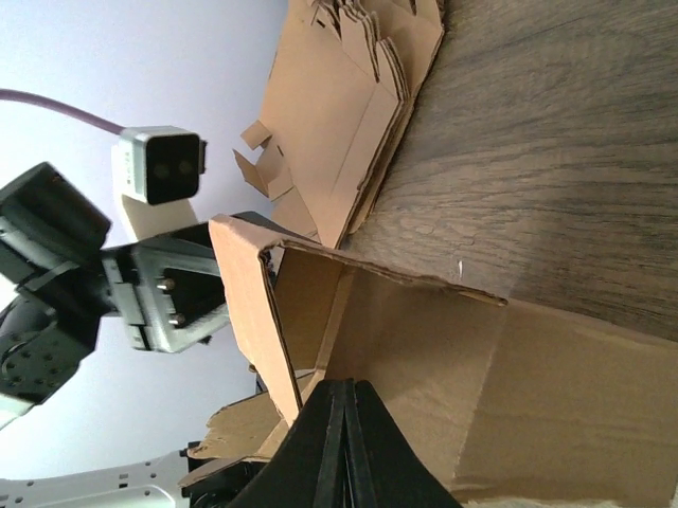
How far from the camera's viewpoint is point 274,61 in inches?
23.31

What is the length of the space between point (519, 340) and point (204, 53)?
0.758 m

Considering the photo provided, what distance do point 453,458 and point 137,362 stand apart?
0.747m

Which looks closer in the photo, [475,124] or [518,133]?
[518,133]

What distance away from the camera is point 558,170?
8.43 inches

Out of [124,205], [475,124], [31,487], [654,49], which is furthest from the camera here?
[31,487]

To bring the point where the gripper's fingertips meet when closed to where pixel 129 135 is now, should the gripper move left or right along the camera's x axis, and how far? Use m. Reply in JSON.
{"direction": "left", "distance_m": 0.121}

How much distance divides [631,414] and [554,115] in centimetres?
15.2

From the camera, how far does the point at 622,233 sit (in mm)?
183

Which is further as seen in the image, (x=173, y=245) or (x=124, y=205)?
(x=124, y=205)

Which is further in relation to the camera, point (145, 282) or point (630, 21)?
point (145, 282)

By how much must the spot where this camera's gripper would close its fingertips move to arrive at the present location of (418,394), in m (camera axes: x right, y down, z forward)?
(0.021, 0.004, 0.017)

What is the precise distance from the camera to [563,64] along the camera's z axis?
0.701ft

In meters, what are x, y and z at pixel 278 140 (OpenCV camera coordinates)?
(-0.086, -0.167, 0.605)

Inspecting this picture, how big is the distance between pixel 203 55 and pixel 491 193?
639 millimetres

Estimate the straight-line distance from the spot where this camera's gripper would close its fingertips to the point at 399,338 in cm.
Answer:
2.8

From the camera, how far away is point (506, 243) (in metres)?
0.245

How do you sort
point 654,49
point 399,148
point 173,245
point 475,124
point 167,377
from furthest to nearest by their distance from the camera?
point 167,377, point 399,148, point 475,124, point 173,245, point 654,49

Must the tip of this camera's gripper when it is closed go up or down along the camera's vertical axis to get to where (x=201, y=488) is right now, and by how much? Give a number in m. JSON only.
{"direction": "down", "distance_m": 0.225}

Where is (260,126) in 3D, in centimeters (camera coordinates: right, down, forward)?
(-11.9, -19.8, 64.1)

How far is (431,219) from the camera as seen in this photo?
1.031 feet

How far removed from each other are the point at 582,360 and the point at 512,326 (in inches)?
1.16

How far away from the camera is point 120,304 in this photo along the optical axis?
247mm

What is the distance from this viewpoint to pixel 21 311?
0.282 meters

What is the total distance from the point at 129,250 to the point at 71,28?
0.604m

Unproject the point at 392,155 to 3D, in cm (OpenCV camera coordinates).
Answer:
(4.8, -8.6, 35.9)

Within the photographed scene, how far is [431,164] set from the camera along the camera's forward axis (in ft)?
1.034
